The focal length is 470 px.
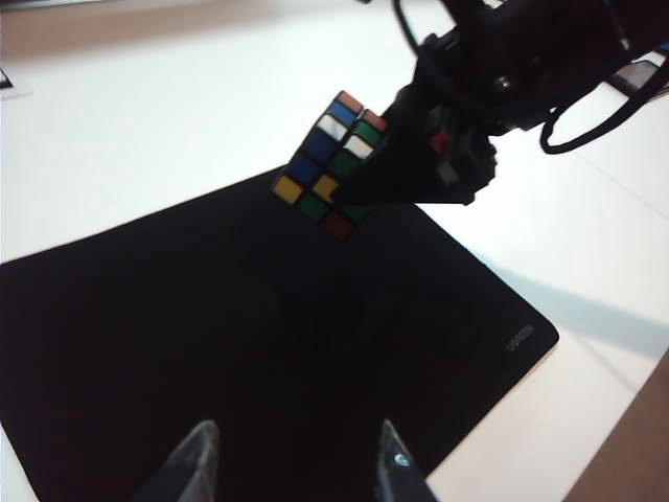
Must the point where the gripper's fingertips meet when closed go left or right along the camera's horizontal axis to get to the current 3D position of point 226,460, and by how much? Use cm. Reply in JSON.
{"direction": "left", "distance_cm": 6.0}

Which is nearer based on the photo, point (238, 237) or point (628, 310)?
point (238, 237)

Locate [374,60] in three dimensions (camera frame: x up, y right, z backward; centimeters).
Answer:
(26.0, 4.2, -64.4)

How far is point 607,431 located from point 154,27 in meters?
0.623

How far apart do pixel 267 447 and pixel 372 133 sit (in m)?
0.200

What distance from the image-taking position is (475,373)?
360mm

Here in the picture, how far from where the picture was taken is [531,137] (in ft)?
1.994

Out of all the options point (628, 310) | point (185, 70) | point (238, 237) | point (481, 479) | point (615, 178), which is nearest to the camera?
point (481, 479)

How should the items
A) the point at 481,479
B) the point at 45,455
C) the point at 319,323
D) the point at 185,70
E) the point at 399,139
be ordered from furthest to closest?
the point at 185,70
the point at 319,323
the point at 481,479
the point at 45,455
the point at 399,139

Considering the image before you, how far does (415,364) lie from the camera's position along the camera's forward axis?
1.160 ft

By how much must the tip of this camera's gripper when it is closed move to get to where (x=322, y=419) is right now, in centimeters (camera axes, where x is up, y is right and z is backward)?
(-7.2, -0.4, -21.6)

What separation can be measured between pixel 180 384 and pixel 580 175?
50.8 centimetres

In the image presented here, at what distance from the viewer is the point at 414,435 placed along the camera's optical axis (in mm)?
319

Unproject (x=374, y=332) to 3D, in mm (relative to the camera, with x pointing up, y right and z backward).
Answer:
(-61, 24, -363)

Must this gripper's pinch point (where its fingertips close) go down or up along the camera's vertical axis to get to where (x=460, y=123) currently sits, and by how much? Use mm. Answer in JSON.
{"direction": "up", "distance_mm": 98}

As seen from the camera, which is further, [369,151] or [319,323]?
[319,323]

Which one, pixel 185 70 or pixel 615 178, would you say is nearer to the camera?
pixel 185 70

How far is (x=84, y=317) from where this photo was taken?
0.319m

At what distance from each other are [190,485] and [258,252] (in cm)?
31.4

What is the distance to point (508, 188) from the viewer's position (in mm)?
526

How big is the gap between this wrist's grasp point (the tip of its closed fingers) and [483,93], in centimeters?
19.5

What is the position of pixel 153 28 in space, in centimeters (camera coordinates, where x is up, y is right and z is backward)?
(26.7, -22.7, -57.0)

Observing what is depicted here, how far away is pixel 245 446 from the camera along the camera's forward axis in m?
0.290

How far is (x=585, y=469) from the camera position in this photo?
0.336m

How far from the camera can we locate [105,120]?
1.474ft

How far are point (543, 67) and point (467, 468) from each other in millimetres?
248

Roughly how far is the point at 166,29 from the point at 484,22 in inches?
18.80
